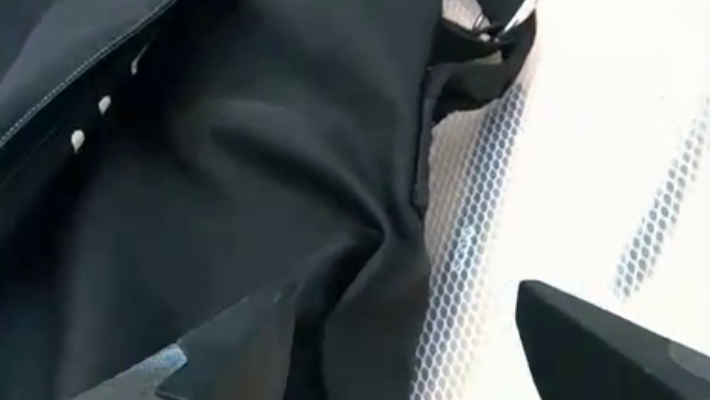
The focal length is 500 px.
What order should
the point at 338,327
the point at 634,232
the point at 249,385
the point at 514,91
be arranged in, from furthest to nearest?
the point at 514,91 > the point at 634,232 > the point at 338,327 > the point at 249,385

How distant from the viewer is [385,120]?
0.532 ft

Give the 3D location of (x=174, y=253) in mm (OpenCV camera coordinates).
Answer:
(-63, 19, 172)

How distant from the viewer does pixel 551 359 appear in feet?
0.292

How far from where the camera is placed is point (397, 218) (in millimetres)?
155

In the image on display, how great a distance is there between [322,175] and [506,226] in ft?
0.244

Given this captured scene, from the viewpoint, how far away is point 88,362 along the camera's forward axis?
153 mm

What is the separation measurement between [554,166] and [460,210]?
0.040 m

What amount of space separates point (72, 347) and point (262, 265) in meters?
0.064

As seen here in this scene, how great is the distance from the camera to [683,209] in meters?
0.173

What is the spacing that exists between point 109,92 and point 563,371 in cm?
17.3

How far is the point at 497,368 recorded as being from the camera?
0.170 meters

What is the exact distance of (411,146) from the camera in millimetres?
158

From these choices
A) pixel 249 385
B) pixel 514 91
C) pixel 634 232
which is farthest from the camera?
pixel 514 91

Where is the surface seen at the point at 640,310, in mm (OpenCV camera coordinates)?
(98, 38, 166)

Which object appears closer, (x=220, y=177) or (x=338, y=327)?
(x=338, y=327)

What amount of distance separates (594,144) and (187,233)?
6.12 inches

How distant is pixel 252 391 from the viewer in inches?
3.03

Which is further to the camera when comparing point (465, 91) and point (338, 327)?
point (465, 91)

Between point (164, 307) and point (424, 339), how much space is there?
0.299ft

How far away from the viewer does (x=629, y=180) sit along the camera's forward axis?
0.596 feet

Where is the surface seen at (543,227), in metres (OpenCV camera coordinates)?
(0.071, 0.010, 0.184)

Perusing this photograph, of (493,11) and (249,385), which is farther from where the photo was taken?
(493,11)
